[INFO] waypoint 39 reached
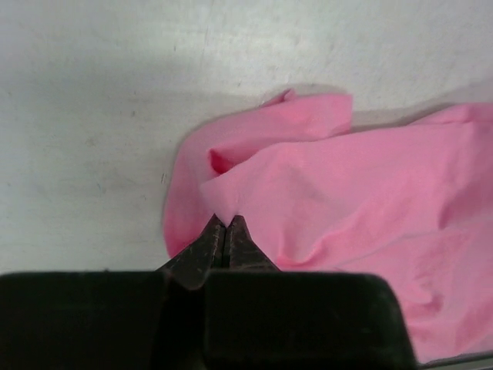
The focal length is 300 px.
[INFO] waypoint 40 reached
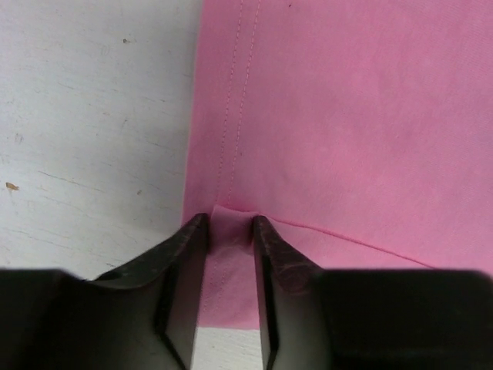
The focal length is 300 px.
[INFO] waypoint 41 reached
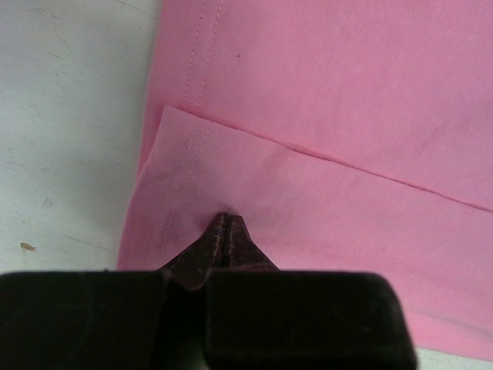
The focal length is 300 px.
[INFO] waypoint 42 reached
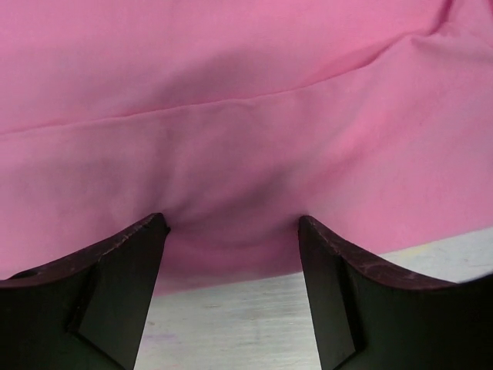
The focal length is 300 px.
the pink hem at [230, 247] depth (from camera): 158 mm.
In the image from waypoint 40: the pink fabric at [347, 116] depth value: 129 mm.
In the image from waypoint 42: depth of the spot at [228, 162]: 144 mm.
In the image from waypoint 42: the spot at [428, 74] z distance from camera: 138 mm.
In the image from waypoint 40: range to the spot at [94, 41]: 128 mm.
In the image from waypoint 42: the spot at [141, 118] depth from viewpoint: 138 mm.
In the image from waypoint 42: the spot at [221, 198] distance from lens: 148 mm.
